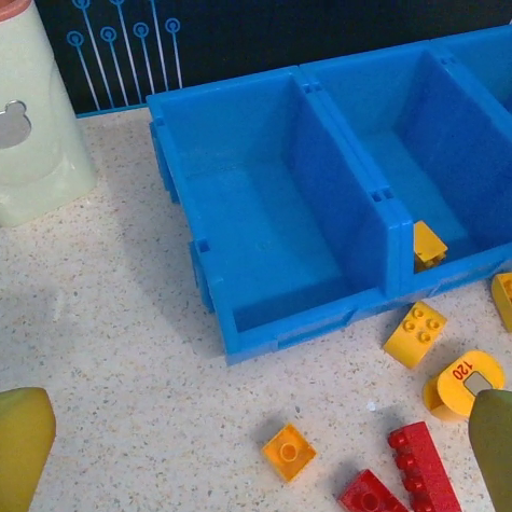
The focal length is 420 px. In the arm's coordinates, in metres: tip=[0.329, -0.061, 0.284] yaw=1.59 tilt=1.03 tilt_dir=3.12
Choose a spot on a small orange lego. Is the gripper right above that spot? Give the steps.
Small orange lego: pixel (289, 451)
Going straight down, the gripper lands at: (239, 488)
Error right in the image ≈ 0.039 m
Error up in the image ≈ 0.026 m
Image right, in the arm's axes = (cos(yaw), sin(yaw)) = (cos(1.59), sin(1.59)) = (-0.019, 1.000)
Image up, in the arm's axes = (-sin(yaw), cos(yaw)) = (-1.000, -0.019)
Move = error right × image right + error up × image up = 0.039 × (-0.019, 1.000) + 0.026 × (-1.000, -0.019) = (-0.027, 0.039) m
Goal = tip + move = (0.329, -0.061) + (-0.027, 0.039) = (0.302, -0.022) m
Length of the move = √((-0.027)² + 0.039²) = 0.047 m
Lined up (within 0.02 m)? 0.047 ≥ 0.02, so no
